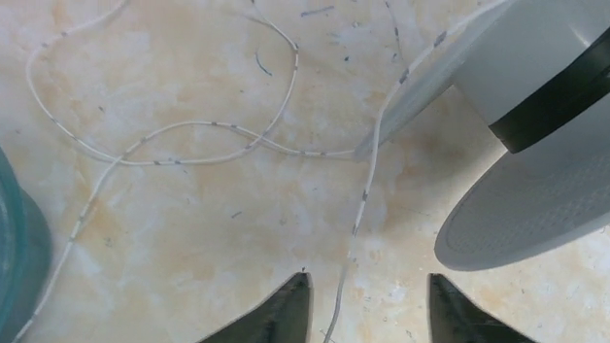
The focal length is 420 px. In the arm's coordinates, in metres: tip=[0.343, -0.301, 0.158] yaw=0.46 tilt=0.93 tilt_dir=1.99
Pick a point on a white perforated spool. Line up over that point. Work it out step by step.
White perforated spool: at (524, 212)
Going straight down, the gripper lands at: (358, 270)
Gap right in the picture ≈ 0.059 m
Gap up in the picture ≈ 0.027 m
Picture right, in the arm's axes = (cos(yaw), sin(yaw)) = (cos(0.46), sin(0.46)) = (0.896, 0.444)
Picture up, in the arm's axes = (-sin(yaw), cos(yaw)) = (-0.444, 0.896)
Move = gap right × picture right + gap up × picture up = 0.059 × (0.896, 0.444) + 0.027 × (-0.444, 0.896) = (0.041, 0.050) m
Target = tip + move = (0.343, -0.301) + (0.041, 0.050) = (0.384, -0.251) m
Distance to move = √(0.041² + 0.050²) = 0.065 m
Lined up to begin with (within 0.02 m)? 0.065 ≥ 0.02, so no
